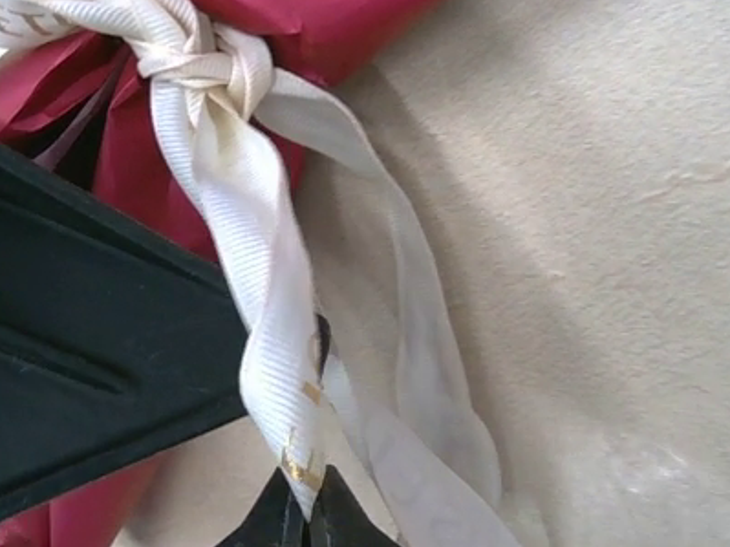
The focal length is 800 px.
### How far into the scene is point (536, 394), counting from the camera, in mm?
Roughly 174 mm

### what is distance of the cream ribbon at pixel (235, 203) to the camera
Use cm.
Roughly 13.4 cm

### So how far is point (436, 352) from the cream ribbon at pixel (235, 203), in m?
Roughly 0.067 m

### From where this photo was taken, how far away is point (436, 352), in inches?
Roughly 7.1 in

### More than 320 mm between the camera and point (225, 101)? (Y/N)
N

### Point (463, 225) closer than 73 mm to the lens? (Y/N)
N

